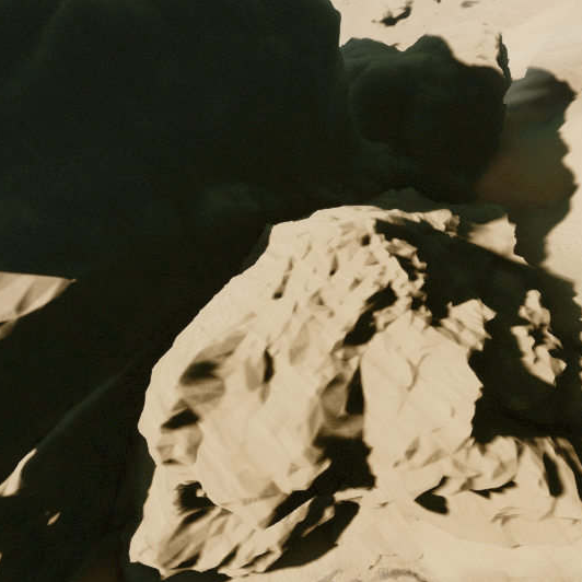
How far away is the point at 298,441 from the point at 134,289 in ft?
39.0

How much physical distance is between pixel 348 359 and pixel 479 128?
28.3 metres

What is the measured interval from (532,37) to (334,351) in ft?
192

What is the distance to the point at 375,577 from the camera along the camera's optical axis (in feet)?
49.7

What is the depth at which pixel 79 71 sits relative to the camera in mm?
20927

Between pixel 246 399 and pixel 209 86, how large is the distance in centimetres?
2111

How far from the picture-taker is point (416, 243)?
51.4 ft

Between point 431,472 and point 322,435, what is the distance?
3.61 meters

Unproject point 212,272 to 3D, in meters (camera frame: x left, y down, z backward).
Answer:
(4.66, -1.14, -21.35)

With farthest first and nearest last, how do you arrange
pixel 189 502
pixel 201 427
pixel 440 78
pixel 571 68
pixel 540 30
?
1. pixel 540 30
2. pixel 571 68
3. pixel 440 78
4. pixel 189 502
5. pixel 201 427

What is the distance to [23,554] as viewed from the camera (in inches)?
560

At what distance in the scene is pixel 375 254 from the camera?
1381 cm

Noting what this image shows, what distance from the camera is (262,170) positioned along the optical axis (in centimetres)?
2275

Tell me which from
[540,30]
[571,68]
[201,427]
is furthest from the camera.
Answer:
[540,30]

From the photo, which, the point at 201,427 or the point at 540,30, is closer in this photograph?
the point at 201,427

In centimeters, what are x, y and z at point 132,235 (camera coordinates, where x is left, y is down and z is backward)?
(842, -301, -1910)

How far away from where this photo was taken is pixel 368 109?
3228 cm

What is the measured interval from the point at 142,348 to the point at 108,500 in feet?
22.1

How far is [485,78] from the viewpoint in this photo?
1114 inches

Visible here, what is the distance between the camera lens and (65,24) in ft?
67.6

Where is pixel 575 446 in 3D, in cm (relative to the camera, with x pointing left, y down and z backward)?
(-1063, 578, -1284)

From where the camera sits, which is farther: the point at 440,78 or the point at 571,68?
the point at 571,68

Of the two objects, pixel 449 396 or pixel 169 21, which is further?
pixel 169 21
